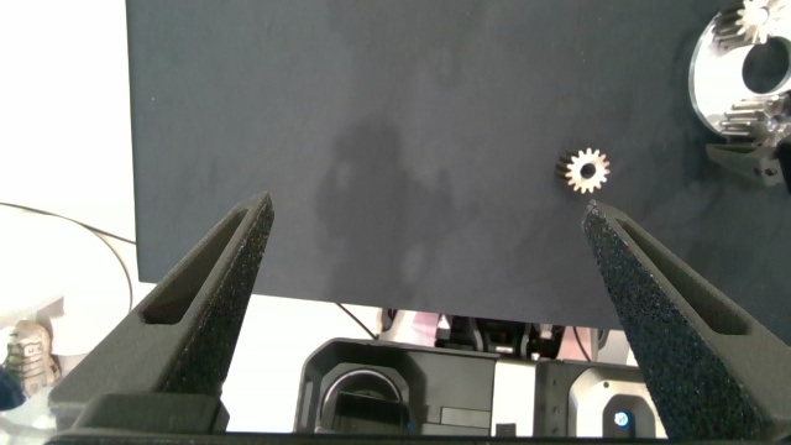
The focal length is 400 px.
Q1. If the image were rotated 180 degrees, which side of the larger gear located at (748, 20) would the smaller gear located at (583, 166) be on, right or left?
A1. right

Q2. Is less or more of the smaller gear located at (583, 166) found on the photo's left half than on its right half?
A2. less

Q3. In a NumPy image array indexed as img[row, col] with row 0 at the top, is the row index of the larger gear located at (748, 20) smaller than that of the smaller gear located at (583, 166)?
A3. yes

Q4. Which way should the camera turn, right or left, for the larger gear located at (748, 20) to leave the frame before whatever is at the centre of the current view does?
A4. left

